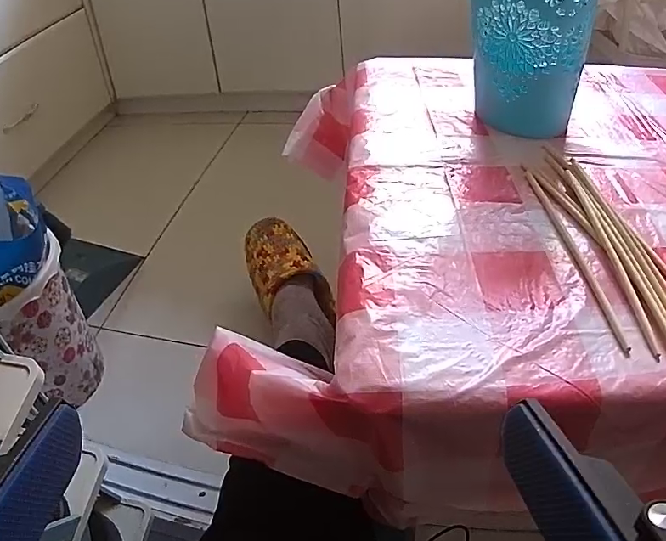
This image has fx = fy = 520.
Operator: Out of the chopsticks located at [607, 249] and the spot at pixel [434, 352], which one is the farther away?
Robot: Of the pair the chopsticks located at [607, 249] and the spot at pixel [434, 352], the one farther out is the chopsticks located at [607, 249].
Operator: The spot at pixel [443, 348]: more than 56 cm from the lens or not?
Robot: No
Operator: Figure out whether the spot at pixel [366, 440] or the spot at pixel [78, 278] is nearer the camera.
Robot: Of the spot at pixel [78, 278] and the spot at pixel [366, 440], the shallower in depth is the spot at pixel [366, 440].
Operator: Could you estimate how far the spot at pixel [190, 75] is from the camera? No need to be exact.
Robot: Seen from the camera, the spot at pixel [190, 75] lies at a depth of 146 cm.
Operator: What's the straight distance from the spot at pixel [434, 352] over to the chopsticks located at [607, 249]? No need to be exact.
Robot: Measured in 3D, the distance from the spot at pixel [434, 352] to the chopsticks located at [607, 249] is 17 cm.
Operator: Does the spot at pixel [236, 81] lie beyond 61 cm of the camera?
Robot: Yes
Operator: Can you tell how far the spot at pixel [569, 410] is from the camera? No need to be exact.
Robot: The estimated depth of the spot at pixel [569, 410] from the camera is 27 cm.
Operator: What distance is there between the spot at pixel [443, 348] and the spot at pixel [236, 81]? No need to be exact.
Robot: A string stretched from the spot at pixel [443, 348] to the spot at pixel [236, 81] would measure 135 cm.
